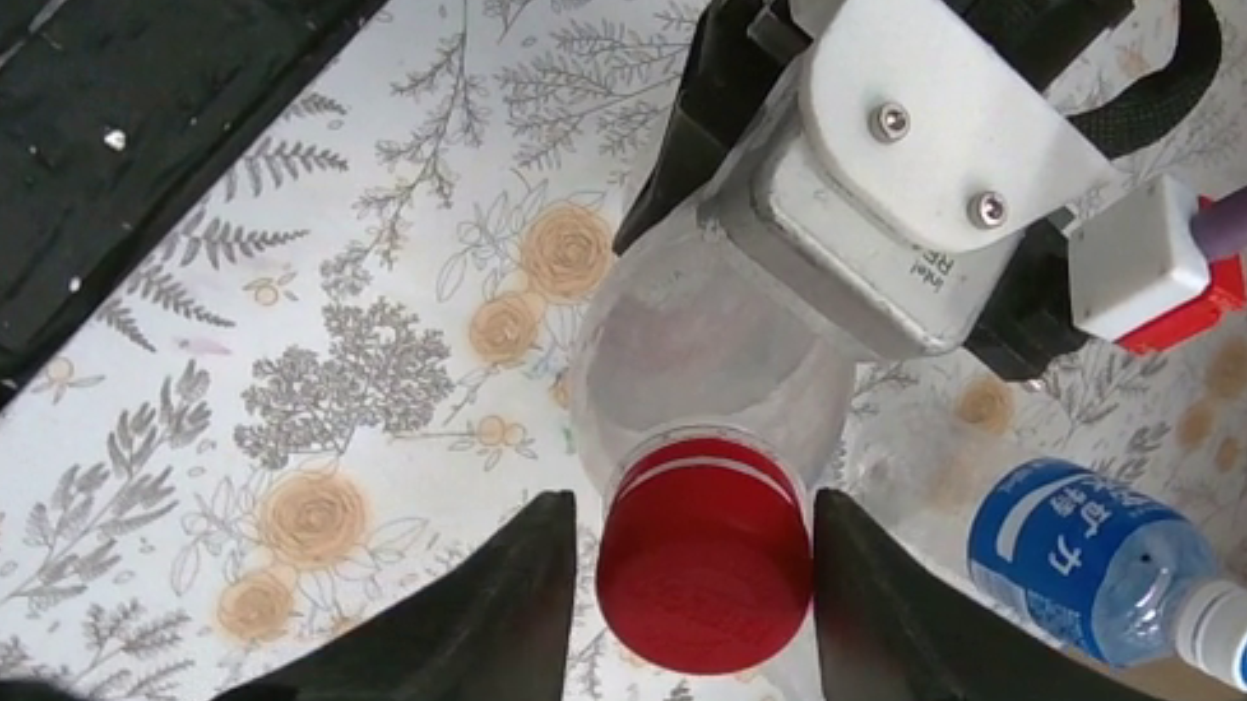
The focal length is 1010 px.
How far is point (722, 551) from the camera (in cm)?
13.4
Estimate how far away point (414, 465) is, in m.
0.41
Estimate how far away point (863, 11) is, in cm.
14.0
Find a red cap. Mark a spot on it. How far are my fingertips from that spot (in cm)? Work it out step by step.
Where the fingertips would meet: pixel (692, 512), depth ≈ 14.9 cm
Red cap: pixel (705, 549), depth ≈ 13.4 cm
Ahead = object depth - fingertip depth = 13.4 - 14.9 = -1.5 cm
Right of the fingertips ≈ 0.2 cm
Down from the fingertips ≈ 0.3 cm
Straight-line distance = √(ahead² + right² + down²) = √((-1.5)² + 0.2² + 0.3²) = 1.5 cm
